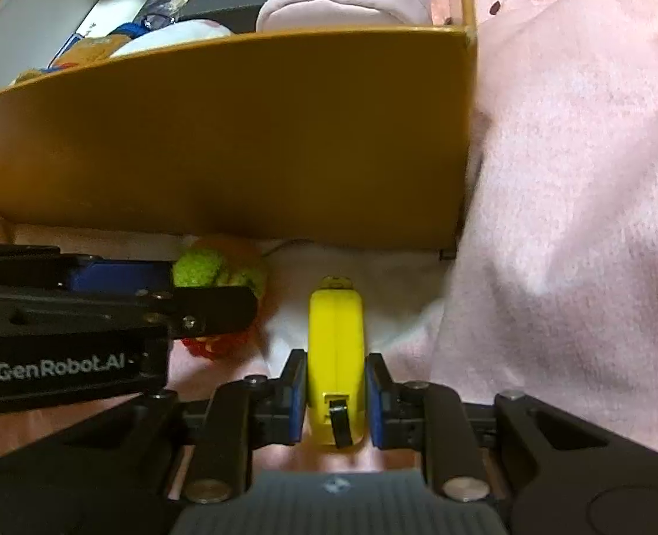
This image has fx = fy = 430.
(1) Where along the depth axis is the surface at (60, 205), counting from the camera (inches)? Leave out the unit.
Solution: 8.2
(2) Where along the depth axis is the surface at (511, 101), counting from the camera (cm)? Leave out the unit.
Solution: 12.5
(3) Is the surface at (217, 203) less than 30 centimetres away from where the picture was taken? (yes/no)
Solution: yes
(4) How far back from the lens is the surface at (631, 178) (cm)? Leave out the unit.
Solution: 8.8
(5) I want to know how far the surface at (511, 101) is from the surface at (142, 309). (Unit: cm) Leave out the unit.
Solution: 12.8
